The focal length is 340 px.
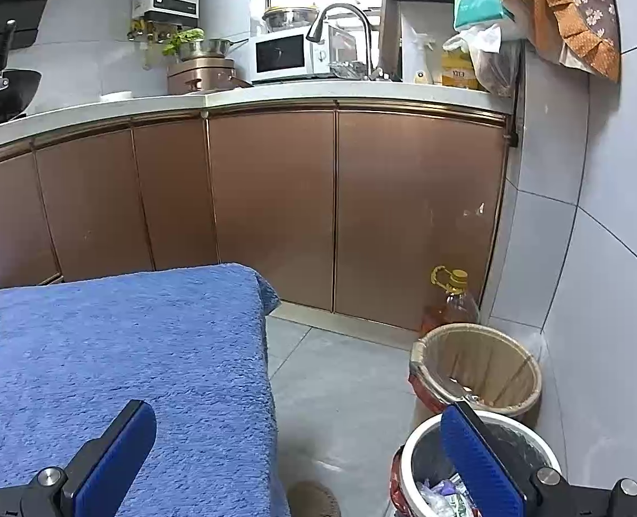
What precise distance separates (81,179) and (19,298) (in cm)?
33.6

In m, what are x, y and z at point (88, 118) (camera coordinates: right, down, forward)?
(-0.525, -0.354, 0.620)

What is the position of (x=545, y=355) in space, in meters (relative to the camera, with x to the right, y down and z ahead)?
(0.494, 0.187, 0.596)

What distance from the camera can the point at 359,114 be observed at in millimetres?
838

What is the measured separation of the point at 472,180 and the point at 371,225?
0.308m

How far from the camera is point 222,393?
0.285 metres

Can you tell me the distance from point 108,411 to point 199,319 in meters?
0.169

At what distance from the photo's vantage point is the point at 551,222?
0.582 meters

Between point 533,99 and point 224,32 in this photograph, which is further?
point 224,32

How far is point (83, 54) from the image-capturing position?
0.961 metres

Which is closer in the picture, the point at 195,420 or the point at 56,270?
the point at 195,420

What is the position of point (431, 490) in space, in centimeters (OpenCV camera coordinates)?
(18.0, 34.3, 41.0)

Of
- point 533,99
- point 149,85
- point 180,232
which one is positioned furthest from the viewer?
point 149,85

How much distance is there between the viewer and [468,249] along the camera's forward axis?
2.783 ft

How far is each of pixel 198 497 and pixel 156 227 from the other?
0.868 m

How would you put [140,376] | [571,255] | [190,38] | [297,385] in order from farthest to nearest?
1. [190,38]
2. [297,385]
3. [571,255]
4. [140,376]

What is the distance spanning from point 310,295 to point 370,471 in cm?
60.0

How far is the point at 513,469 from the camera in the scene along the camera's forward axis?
6.3 centimetres

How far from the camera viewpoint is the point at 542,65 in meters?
0.473

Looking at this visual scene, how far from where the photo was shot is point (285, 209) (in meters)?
1.027

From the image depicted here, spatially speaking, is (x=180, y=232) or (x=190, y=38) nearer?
(x=180, y=232)

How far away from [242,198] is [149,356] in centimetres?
80.6

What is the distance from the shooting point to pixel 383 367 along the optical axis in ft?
3.244
